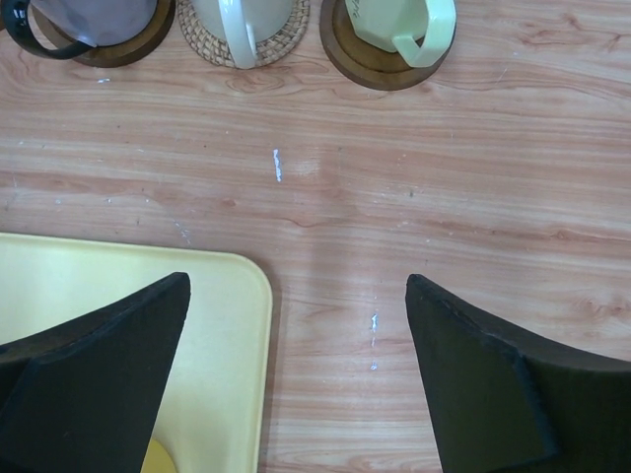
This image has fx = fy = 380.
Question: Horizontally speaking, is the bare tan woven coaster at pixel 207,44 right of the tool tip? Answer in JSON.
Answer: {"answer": false}

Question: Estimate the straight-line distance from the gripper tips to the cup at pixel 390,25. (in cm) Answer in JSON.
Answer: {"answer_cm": 20.1}

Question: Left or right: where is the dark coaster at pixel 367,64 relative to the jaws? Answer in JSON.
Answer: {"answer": "right"}

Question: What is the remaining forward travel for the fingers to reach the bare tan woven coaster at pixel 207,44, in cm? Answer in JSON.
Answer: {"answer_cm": 23.1}

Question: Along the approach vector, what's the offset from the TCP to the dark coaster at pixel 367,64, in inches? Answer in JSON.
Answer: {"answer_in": 8.5}

